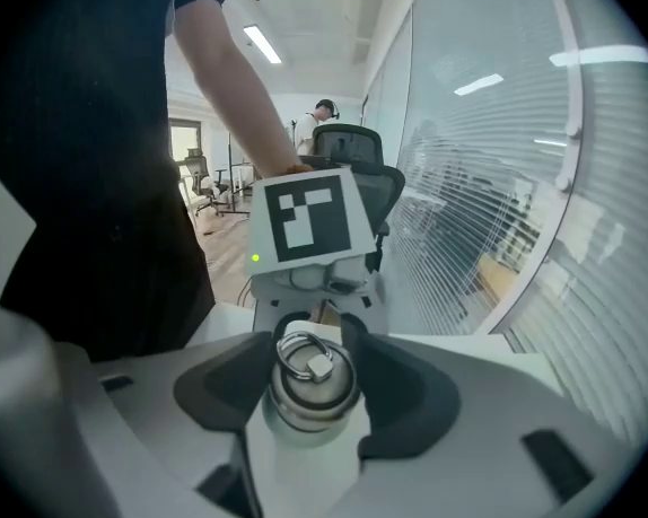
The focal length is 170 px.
What's the z-distance of pixel (333, 270) from the camera?
11.6 cm.
What's the z-distance of pixel (304, 230) from the camera?
10.9 cm.
What's the z-distance of pixel (396, 342) from the camera?
7.6 cm.
What's the z-distance of pixel (338, 208) from the camera?
11.0 cm.
What's the z-distance of pixel (209, 147) from the camera?
290.9 cm.
What's the z-distance of pixel (260, 222) from the camera?
10.4 cm.
